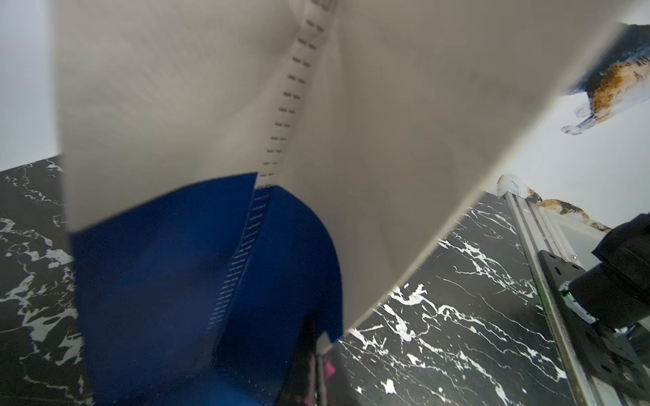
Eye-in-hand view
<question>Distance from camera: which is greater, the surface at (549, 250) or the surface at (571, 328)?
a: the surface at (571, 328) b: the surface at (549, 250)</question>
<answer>b</answer>
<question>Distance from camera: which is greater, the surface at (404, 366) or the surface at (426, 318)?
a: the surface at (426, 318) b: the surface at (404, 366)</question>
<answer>a</answer>
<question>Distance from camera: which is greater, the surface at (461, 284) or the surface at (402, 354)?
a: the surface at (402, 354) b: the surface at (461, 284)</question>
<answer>b</answer>
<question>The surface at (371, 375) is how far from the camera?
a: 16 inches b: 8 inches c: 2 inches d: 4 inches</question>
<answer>b</answer>
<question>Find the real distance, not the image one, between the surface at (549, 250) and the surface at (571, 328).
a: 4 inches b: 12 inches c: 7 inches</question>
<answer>c</answer>
